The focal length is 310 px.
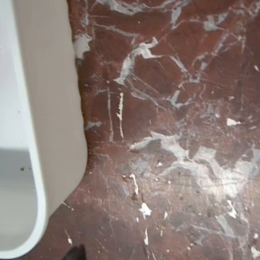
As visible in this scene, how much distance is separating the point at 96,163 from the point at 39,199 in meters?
0.07

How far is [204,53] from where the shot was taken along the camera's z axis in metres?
0.19

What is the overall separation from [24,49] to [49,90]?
31 millimetres

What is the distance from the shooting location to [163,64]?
202 mm

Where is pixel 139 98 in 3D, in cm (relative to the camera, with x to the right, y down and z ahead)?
(0.8, -2.1, 21.8)

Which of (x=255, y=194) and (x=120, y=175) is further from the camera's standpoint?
(x=120, y=175)

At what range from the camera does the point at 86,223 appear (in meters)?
0.28

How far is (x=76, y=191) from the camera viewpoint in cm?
27.1

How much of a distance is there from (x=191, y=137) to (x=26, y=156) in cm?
14.6

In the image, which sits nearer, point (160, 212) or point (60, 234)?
point (160, 212)

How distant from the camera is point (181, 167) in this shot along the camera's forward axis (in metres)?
0.22

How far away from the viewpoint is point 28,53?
0.563 feet

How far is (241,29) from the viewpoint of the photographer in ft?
0.57

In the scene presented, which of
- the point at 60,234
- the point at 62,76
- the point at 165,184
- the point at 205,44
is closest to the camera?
the point at 205,44

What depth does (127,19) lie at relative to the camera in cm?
20.3

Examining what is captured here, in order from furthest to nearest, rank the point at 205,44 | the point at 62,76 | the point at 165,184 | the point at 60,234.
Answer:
the point at 60,234, the point at 165,184, the point at 62,76, the point at 205,44

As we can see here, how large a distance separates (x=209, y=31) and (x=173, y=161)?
0.289ft

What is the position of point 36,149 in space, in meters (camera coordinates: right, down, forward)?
(-0.050, 0.008, 0.181)

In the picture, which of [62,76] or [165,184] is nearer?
[62,76]

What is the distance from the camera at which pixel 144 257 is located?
26.1cm

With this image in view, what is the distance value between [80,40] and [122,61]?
1.39 inches

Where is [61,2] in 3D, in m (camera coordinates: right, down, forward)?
(-0.045, -0.081, 0.208)

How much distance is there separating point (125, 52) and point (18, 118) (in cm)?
11.3
